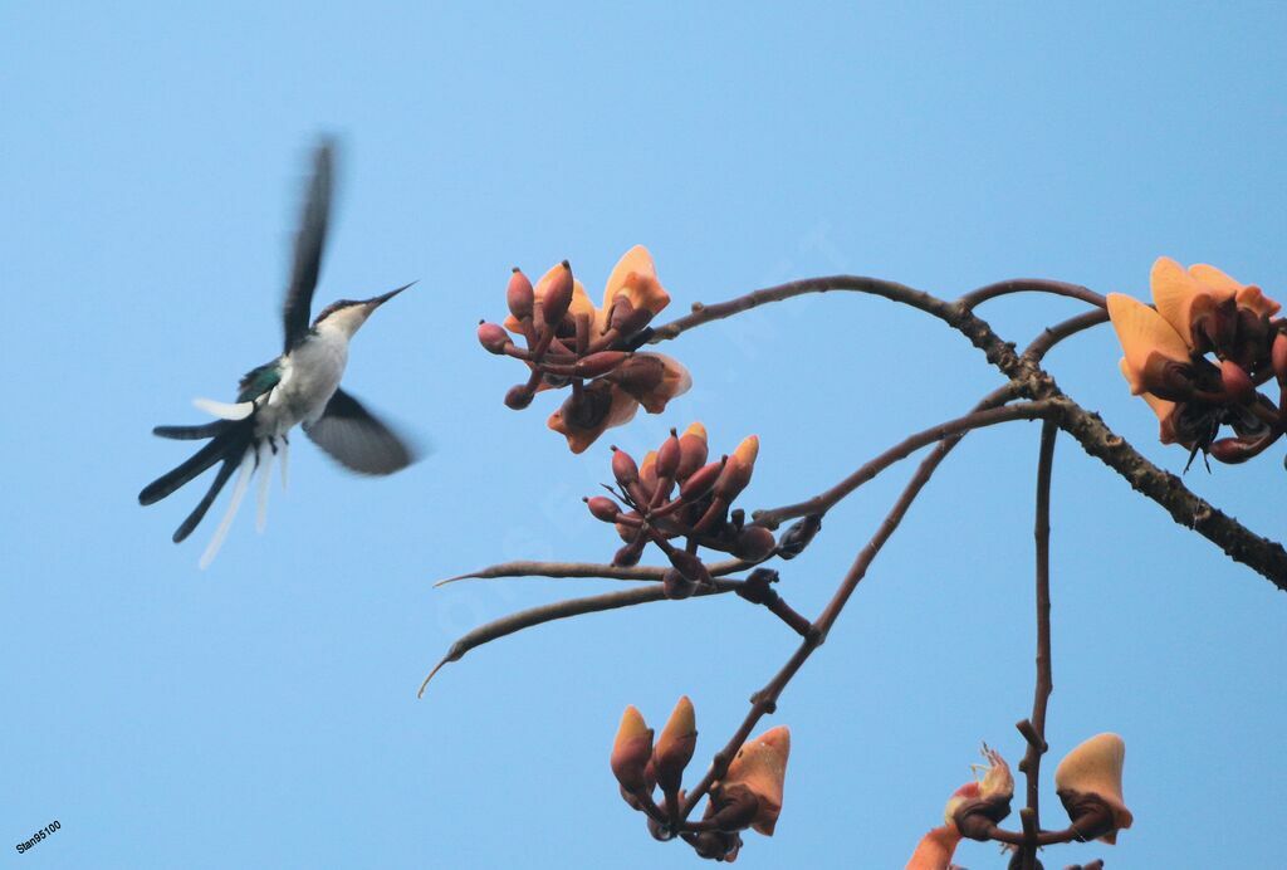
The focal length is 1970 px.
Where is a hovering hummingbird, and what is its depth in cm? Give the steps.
Pixel: (289, 392)
Edge pixels: (205, 566), (332, 146)
Size in the image = sqrt((332 - 205)^2 + (566 - 146)^2) = 439 px
Actual size: about 14.2 cm
Depth = focal length * actual size / size in the image = 1970 * 14.2 / 439 = 63.7 cm
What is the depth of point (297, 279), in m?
0.615
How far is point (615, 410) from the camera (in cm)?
40.3
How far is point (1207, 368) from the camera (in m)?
0.387
